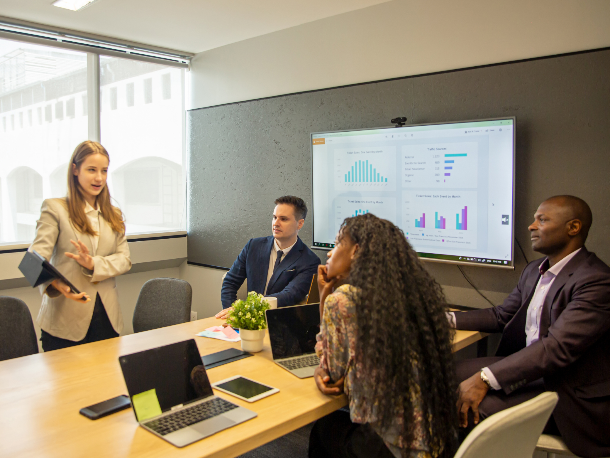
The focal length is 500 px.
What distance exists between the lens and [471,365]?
2478 mm

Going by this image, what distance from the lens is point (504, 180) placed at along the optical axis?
2.88m

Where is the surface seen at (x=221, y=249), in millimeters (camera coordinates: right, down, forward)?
(-778, 190, 4655)

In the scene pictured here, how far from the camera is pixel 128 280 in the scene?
467 cm

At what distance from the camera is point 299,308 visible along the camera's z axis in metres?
2.21

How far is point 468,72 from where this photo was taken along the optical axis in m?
3.10

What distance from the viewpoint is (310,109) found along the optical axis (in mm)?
3891

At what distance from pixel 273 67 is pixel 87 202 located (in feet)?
6.97

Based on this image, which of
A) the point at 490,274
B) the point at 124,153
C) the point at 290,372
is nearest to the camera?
the point at 290,372

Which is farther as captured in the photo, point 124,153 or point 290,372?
point 124,153

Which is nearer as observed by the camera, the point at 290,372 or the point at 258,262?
the point at 290,372

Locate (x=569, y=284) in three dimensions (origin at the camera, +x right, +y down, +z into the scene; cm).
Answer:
(111, 23, 215)

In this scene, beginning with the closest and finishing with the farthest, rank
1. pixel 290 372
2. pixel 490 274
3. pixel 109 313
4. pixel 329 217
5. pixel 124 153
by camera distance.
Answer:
pixel 290 372 < pixel 109 313 < pixel 490 274 < pixel 329 217 < pixel 124 153

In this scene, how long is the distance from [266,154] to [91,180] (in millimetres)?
1877

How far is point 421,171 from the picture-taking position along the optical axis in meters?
3.18

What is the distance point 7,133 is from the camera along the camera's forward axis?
384 cm

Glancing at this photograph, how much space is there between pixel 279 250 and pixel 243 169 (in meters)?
1.32

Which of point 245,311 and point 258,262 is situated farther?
point 258,262

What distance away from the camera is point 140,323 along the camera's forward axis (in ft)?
10.1

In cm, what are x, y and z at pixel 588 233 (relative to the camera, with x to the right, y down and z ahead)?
(153, 3, 277)

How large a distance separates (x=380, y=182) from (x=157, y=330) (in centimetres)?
173

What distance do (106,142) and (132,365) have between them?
341 cm

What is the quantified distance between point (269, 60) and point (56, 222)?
7.74ft
